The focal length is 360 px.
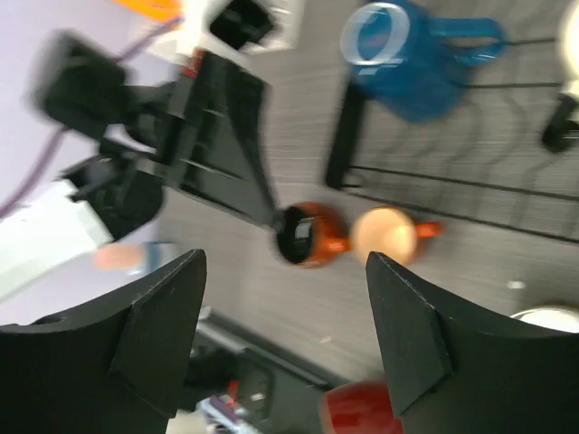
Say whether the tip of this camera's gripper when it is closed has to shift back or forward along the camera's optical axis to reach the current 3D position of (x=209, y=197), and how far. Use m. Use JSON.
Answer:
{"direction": "forward", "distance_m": 0.099}

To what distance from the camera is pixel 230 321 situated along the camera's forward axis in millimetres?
561

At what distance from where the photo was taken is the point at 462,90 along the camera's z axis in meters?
0.331

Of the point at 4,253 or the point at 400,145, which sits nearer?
the point at 4,253

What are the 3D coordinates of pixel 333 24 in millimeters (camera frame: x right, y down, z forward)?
(56, -252, 462)

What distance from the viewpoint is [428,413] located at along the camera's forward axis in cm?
8.3

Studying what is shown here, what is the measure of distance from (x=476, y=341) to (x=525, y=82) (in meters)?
0.333

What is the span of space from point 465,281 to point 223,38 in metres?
0.302

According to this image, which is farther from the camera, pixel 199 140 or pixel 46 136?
pixel 46 136

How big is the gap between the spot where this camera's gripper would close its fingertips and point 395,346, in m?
0.059

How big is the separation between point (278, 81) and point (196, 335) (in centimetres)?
44.0

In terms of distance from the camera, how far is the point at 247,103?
0.261 metres

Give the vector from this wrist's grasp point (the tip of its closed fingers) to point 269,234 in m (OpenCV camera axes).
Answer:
(-0.029, 0.008, 0.364)

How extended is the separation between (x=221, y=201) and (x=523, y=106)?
275 mm

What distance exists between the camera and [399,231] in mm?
329

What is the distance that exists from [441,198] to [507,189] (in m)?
0.060

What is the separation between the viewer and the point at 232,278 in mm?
562

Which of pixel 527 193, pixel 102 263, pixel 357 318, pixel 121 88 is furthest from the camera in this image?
pixel 102 263

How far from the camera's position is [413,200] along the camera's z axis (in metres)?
0.371

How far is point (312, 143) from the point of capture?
1.552ft

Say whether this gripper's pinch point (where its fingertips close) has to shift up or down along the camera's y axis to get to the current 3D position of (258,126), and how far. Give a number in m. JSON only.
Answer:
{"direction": "up", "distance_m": 0.085}

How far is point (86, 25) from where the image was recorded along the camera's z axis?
0.612 m

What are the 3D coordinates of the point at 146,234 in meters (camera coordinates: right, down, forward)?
(-0.301, 0.037, 0.734)

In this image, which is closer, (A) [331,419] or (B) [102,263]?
(A) [331,419]

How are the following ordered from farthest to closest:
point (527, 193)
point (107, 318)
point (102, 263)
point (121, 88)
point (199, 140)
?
point (102, 263), point (527, 193), point (121, 88), point (199, 140), point (107, 318)

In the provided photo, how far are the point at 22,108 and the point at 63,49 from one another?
0.422 metres

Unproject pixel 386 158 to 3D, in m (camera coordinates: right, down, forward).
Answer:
(0.107, -0.065, 0.396)
